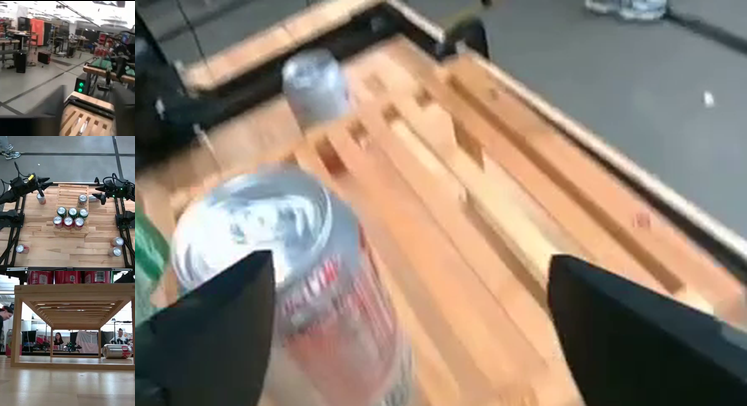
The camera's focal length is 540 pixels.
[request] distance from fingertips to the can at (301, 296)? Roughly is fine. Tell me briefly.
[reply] Distance is 67 millimetres.
